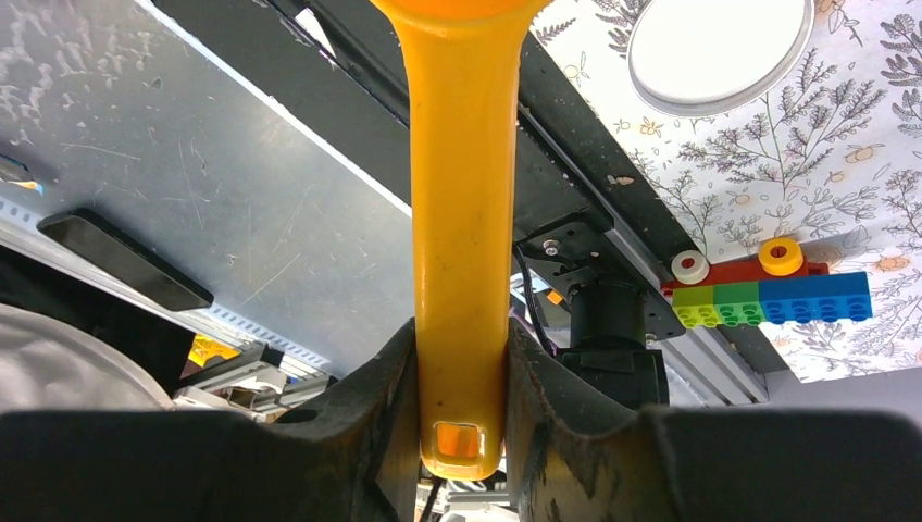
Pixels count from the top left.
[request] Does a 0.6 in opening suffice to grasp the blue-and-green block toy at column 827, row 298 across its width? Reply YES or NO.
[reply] NO
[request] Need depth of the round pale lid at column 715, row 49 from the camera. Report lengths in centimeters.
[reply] 24.9 cm
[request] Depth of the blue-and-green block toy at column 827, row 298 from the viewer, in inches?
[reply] 12.8 in
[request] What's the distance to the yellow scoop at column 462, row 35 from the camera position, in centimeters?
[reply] 8.6 cm
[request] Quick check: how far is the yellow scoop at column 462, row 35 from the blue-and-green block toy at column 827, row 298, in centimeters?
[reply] 35.4 cm
